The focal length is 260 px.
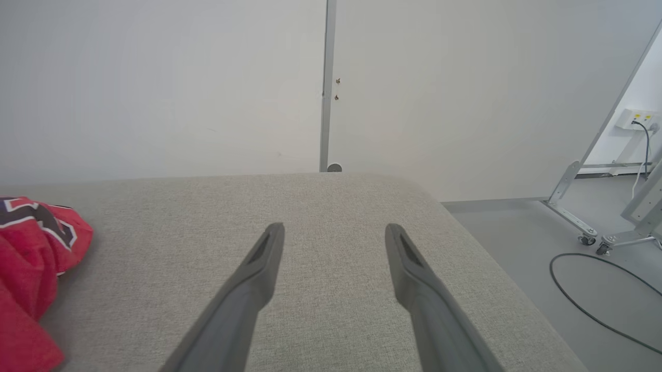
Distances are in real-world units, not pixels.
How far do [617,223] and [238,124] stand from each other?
4.928 ft

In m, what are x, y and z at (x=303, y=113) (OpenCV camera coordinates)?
(-0.064, -0.166, 0.593)

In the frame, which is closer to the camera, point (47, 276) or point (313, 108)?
point (47, 276)

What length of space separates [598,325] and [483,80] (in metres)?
0.70

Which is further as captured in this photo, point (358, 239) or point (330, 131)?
point (330, 131)

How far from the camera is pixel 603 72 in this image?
0.74 meters

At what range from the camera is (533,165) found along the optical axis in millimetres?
896

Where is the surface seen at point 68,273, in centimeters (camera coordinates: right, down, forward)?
(-24.6, 8.2, 23.0)

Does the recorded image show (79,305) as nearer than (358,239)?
Yes

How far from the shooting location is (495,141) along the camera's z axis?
80.4 cm

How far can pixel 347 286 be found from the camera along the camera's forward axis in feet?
0.83

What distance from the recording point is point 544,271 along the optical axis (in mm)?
775

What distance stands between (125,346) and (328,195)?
0.28 metres

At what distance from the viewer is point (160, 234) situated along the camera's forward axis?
0.28 m

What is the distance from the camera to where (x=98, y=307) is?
0.21m

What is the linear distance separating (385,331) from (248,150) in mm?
504

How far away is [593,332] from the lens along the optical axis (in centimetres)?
60.5

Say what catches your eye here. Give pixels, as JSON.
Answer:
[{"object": "floor cable", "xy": [572, 301]}, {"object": "garment", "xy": [30, 248]}]
